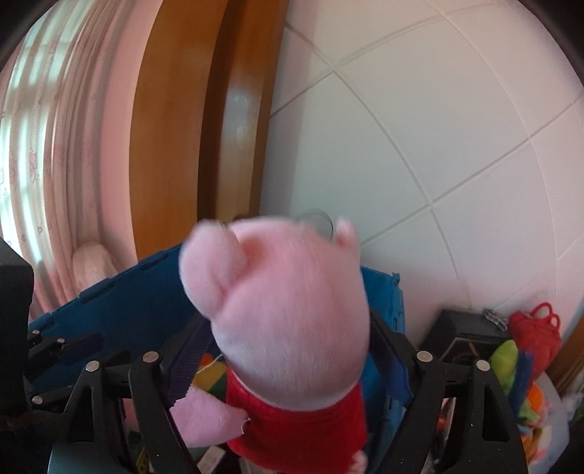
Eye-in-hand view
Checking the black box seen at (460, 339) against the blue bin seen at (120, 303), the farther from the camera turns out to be the black box.
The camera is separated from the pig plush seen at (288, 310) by 7.2 centimetres.
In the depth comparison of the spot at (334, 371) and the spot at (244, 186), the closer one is the spot at (334, 371).
